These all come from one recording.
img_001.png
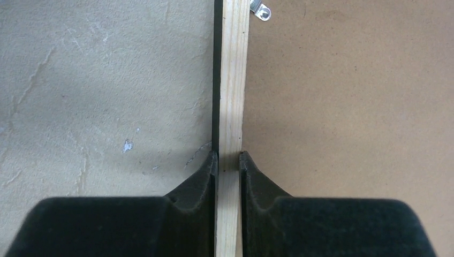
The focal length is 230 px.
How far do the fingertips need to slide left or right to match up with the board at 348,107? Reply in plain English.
For the board at 348,107: 9.1 centimetres to the right.
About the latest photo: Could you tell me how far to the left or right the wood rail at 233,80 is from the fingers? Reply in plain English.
0.3 centimetres to the right to line up with the wood rail at 233,80.
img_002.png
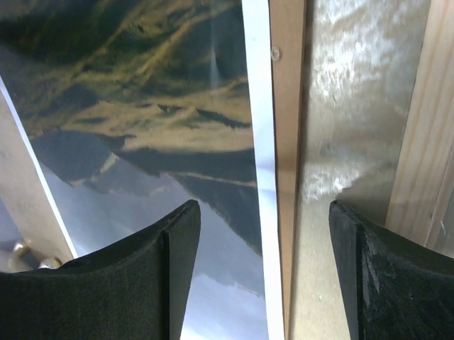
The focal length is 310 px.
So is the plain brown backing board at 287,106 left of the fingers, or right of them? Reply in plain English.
From what I can see, right.
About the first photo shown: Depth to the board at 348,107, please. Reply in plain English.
It's roughly 17.7 centimetres from the lens.
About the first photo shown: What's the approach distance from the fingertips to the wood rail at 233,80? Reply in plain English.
Roughly 2.8 centimetres.
